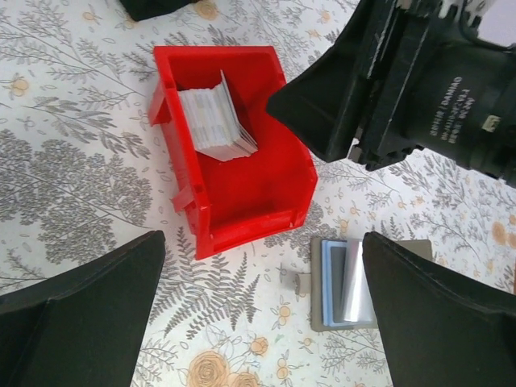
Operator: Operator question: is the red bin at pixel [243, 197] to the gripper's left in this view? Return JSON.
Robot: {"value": true}
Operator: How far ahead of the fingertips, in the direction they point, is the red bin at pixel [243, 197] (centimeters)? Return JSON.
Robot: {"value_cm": 15.8}
